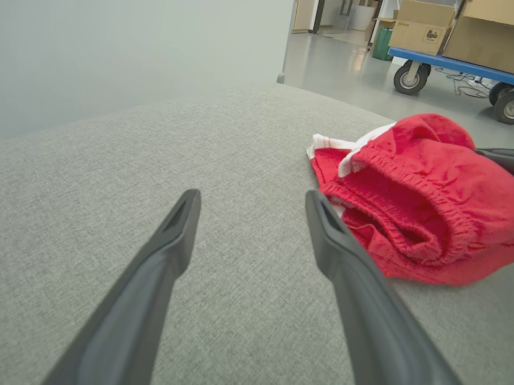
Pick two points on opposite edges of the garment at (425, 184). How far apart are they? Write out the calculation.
True size ≈ 13.8 cm
Endpoints: (412, 116), (445, 284)
Apparent size = √((445 − 412)² + (284 − 116)²) = 171 px
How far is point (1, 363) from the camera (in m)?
0.11
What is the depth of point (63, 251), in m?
0.15
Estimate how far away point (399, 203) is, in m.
0.20
